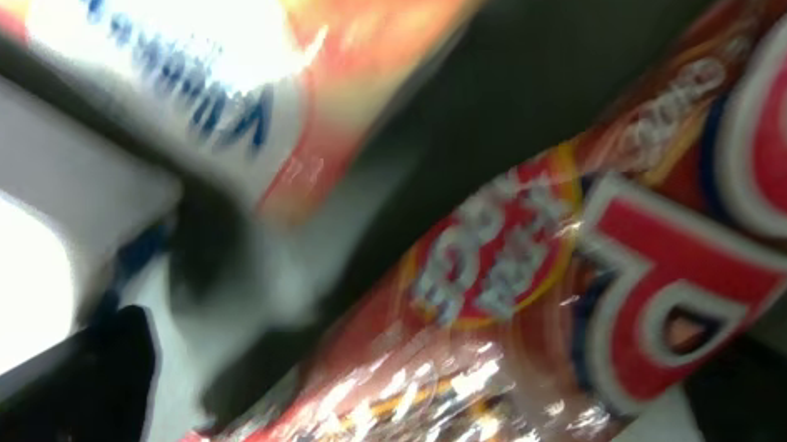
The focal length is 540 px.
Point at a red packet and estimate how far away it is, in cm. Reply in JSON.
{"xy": [604, 266], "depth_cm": 7.4}
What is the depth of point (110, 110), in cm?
9.1
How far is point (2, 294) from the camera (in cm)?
7.9
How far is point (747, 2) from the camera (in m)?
0.070
